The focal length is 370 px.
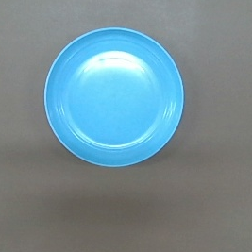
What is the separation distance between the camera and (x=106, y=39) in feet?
1.69

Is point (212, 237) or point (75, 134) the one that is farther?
point (212, 237)

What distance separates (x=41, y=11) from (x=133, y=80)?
0.16 meters

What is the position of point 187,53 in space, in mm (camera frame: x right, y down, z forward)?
(88, -105, 535)

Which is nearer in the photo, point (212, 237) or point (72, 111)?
point (72, 111)

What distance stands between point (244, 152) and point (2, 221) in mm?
389

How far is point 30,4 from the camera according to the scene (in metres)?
0.52

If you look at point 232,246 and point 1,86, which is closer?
point 1,86

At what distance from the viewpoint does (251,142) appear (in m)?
0.56

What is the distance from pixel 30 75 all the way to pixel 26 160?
0.413 ft

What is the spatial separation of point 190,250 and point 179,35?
332 mm

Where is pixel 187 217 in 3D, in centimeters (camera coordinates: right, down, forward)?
(9.5, 14.3, 57.0)

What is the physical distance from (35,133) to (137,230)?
21.8cm

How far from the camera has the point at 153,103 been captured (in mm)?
536

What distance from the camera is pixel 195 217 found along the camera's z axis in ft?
1.87

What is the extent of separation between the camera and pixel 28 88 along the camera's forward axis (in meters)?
0.53

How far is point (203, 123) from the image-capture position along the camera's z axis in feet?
1.81

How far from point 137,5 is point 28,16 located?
156 millimetres

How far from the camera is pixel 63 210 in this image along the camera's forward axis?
56.1 centimetres

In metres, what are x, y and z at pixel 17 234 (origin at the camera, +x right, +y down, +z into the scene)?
(-0.171, 0.171, 0.563)

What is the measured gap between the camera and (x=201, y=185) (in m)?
0.56
